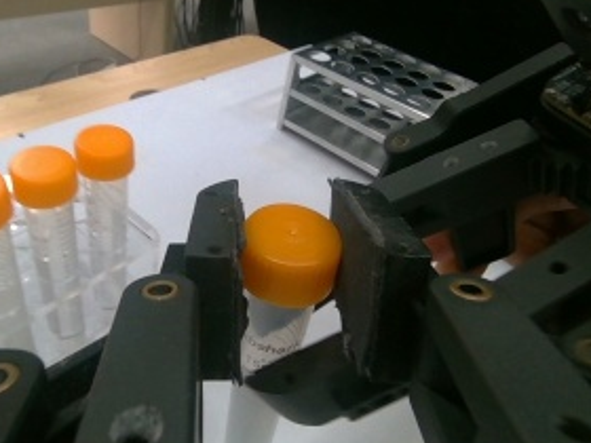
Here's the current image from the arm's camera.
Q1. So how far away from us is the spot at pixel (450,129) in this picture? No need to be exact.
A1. approx. 0.14 m

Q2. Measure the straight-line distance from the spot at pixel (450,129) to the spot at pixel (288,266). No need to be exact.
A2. approx. 0.08 m

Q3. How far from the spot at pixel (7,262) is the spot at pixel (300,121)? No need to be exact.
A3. approx. 0.31 m

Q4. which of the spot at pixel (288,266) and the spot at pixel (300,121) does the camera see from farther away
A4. the spot at pixel (300,121)

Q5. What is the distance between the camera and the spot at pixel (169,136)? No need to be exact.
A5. approx. 0.38 m

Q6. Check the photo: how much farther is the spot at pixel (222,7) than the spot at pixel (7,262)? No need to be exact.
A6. approx. 1.31 m

